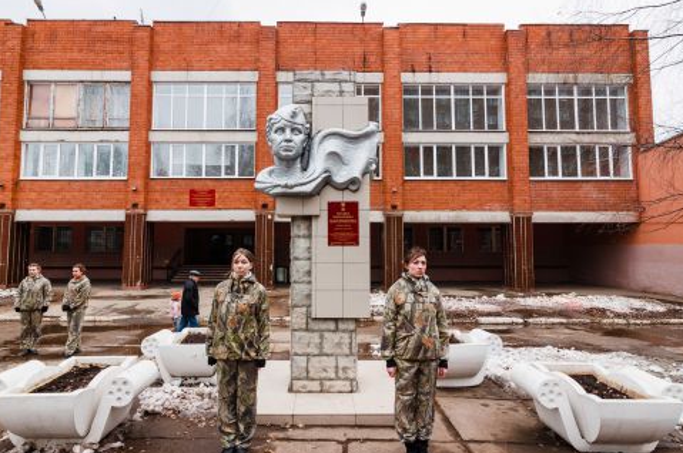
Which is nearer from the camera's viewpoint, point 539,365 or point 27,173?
point 539,365

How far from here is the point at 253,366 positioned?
4040mm

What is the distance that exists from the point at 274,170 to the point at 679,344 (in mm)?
9794

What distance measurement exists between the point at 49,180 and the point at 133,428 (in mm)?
19243

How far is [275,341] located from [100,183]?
49.3ft

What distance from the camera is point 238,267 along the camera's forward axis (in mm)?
4107

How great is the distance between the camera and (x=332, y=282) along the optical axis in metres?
5.67

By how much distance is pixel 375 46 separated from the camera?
67.7 feet

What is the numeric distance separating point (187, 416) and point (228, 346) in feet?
5.68

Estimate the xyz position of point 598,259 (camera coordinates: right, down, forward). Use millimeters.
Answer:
(13997, 1825, 23546)

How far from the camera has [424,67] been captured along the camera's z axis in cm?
2078

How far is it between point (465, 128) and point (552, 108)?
14.3 ft

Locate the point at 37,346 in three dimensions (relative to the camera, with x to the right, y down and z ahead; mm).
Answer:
(-6364, 2523, 8572)

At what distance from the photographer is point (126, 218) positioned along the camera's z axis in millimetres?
19436

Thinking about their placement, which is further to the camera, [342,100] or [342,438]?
[342,100]

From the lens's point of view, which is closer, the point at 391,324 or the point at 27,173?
the point at 391,324

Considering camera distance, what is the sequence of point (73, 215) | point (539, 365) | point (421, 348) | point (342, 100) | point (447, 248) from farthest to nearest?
point (447, 248), point (73, 215), point (342, 100), point (539, 365), point (421, 348)

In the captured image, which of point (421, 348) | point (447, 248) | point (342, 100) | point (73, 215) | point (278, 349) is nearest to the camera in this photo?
point (421, 348)

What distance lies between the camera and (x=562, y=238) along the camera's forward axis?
86.5ft

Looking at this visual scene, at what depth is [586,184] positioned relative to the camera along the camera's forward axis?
20.5m

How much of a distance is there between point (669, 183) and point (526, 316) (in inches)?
352

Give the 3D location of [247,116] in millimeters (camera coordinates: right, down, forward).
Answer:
(-4640, -5437, 20442)

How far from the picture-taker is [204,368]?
5979mm
